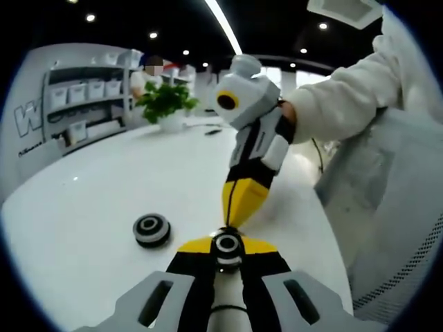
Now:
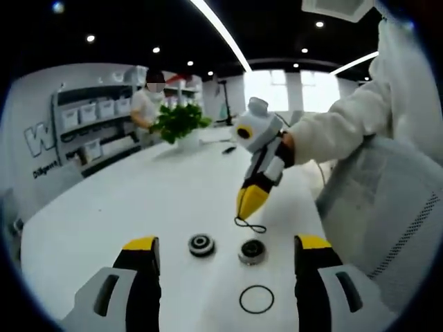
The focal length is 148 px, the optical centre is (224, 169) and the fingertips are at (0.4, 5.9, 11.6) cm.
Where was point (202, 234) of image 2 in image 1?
[153, 215]
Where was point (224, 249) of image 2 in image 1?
[185, 241]
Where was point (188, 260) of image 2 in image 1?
[133, 251]
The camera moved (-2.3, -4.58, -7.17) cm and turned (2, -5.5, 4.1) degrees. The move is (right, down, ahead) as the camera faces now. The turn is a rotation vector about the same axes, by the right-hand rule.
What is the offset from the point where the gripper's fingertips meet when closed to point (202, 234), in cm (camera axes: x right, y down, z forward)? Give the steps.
Match in image 1: (153, 215)
Lens distortion: too large to triangulate
Depth ≈ 22.7 cm
Right of the camera ≈ -3.8 cm
Down from the camera ≈ 10.8 cm
Offset = (right, down, depth) − fingertips = (-3.8, 10.8, 22.7) − (0.4, 5.9, 11.6) = (-4.2, 4.9, 11.1) cm
If I closed now, would that point be between the fingertips? no
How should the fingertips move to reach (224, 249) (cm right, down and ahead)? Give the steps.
Match in image 1: (185, 241)
Lens distortion: too large to triangulate
Depth ≈ 21.7 cm
Right of the camera ≈ 0.0 cm
Down from the camera ≈ 13.0 cm
Offset = (right, down, depth) − fingertips = (0.0, 13.0, 21.7) − (0.4, 5.9, 11.6) = (-0.4, 7.1, 10.1) cm
If I closed now, would that point be between the fingertips? no
